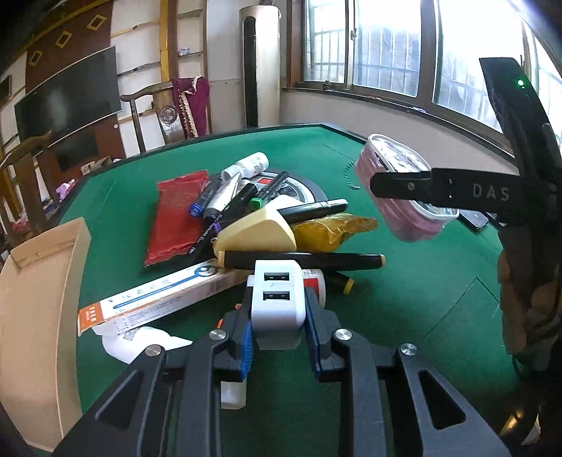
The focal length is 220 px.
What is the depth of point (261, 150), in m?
0.473
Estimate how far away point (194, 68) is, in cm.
146.3
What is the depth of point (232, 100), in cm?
187.2
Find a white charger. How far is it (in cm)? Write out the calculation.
Pixel: (277, 298)
Edge pixels: (252, 304), (305, 304)
Size in pixels = 305 − 252 = 53 px
Real size ≈ 2.4 cm
Depth = focal length × real size / size in pixels = 220 × 2.4 / 53 = 10.0 cm
